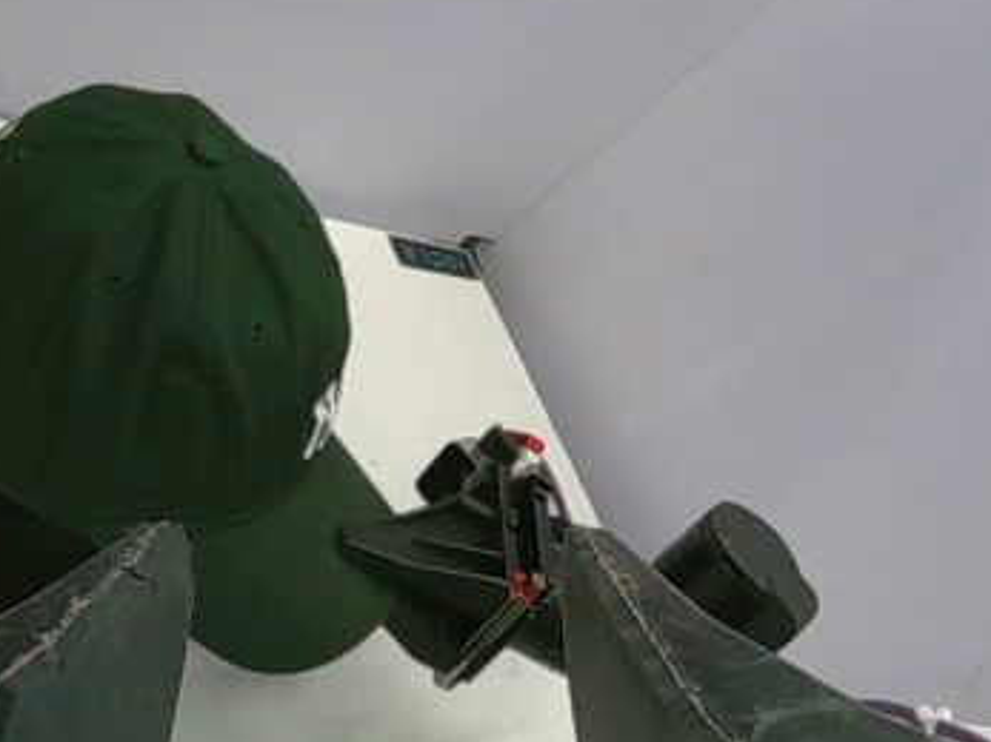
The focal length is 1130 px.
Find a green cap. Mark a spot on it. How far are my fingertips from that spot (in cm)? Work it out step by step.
Where the fingertips would meet: at (372, 551), depth ~ 14.9 cm
Green cap: at (121, 321), depth ~ 40.1 cm
Forward = object depth - fingertip depth = 40.1 - 14.9 = 25.2 cm
Right of the fingertips ~ -9.9 cm
Down from the fingertips ~ -5.4 cm
Distance = sqrt(forward**2 + right**2 + down**2) = sqrt(25.2**2 + (-9.9)**2 + (-5.4)**2) = 27.6 cm
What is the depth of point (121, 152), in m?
0.415
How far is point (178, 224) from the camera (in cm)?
40.9
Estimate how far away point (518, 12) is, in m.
0.829
